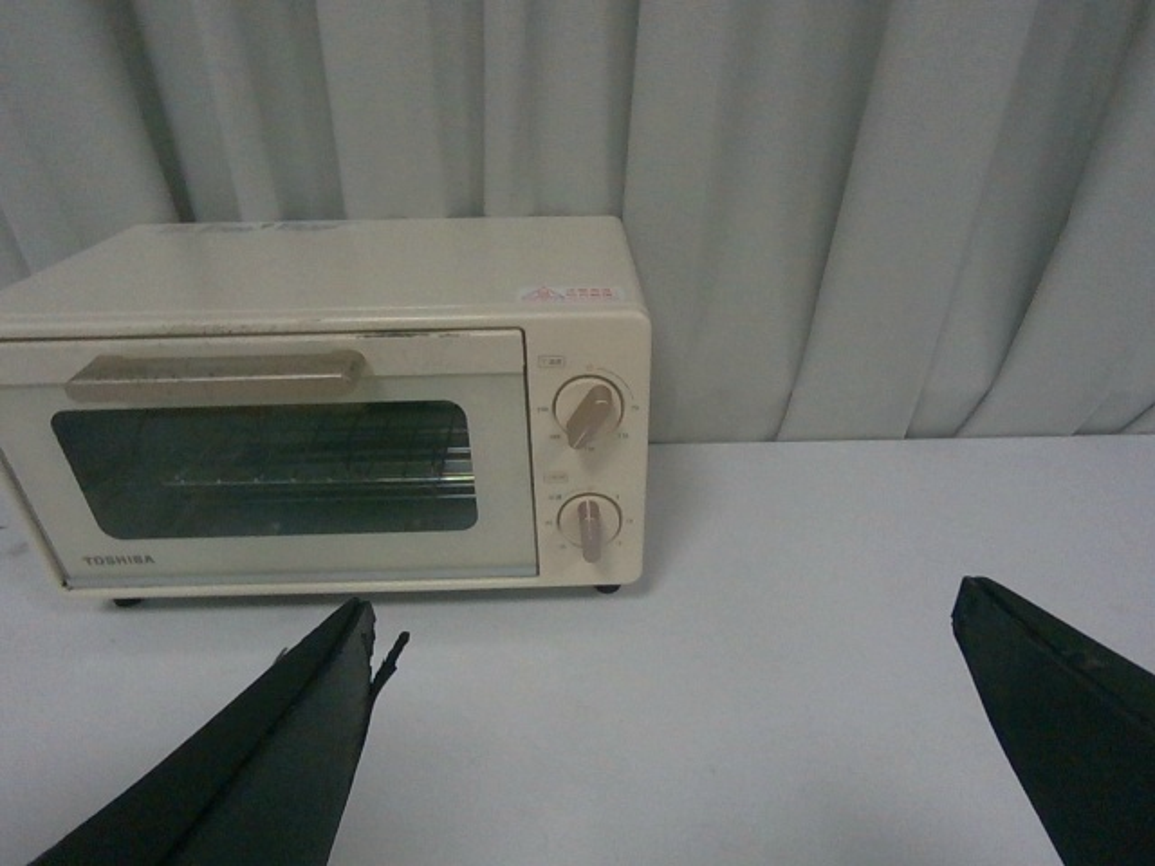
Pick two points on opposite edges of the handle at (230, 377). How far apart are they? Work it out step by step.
True size ≈ 13.6 cm
Endpoints: (69, 381), (359, 375)
Size in pixels = √((359 − 69)² + (381 − 375)²) = 290 px
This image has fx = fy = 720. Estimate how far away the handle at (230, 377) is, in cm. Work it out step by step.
Depth = focal length × true size ÷ size in pixels = 720 × 13.6 ÷ 290 = 33.8 cm
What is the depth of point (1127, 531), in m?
0.54
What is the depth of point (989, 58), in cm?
43.9
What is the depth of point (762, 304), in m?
0.57
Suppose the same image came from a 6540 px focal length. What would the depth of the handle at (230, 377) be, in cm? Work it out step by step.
Depth = focal length × true size ÷ size in pixels = 6540 × 13.6 ÷ 290 = 306.7 cm
